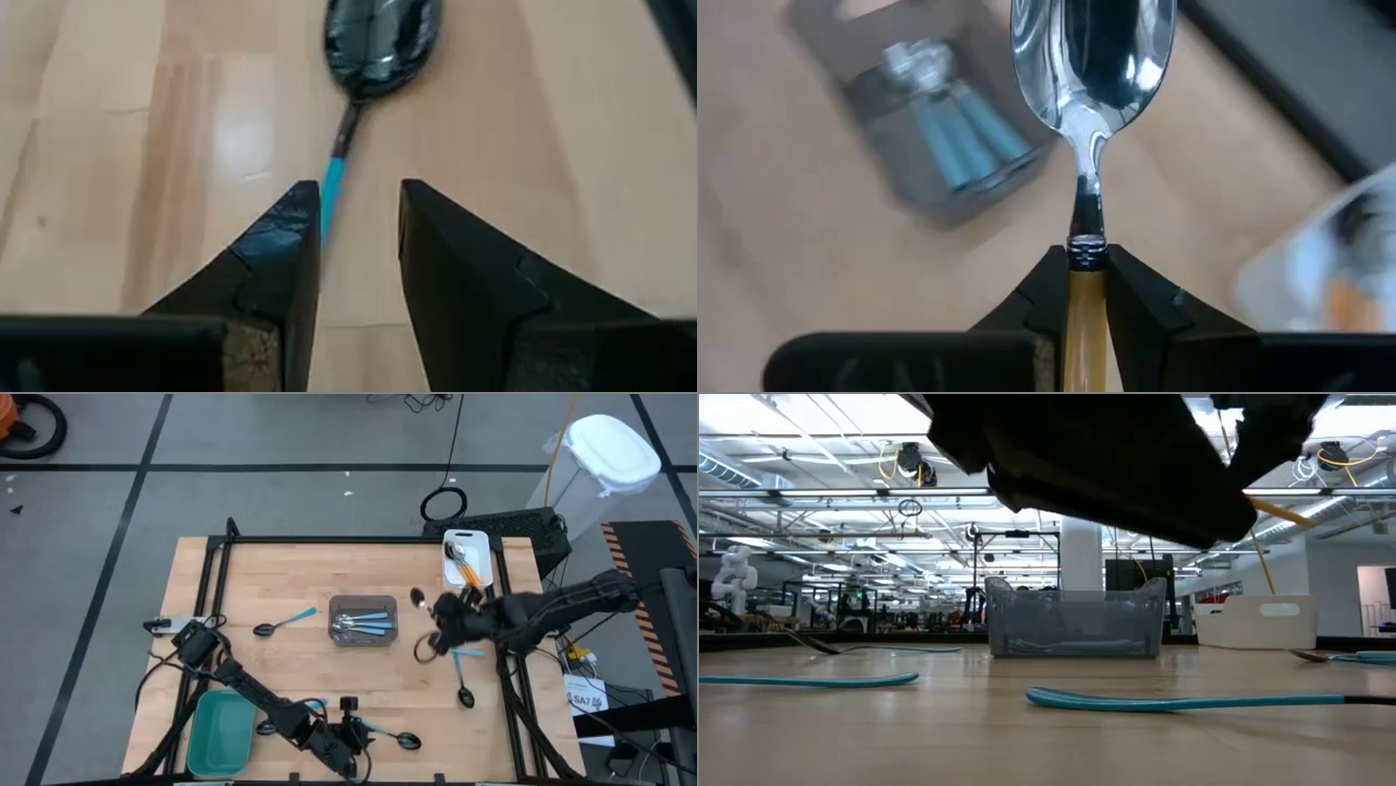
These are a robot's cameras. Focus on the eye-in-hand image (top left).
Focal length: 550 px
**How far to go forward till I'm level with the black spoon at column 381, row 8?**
Depth-wise, along the approach, the black spoon at column 381, row 8 lies in front of the fingers by 3.5 in.

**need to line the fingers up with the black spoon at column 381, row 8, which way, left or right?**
From the hand's current position, the black spoon at column 381, row 8 is to the right.

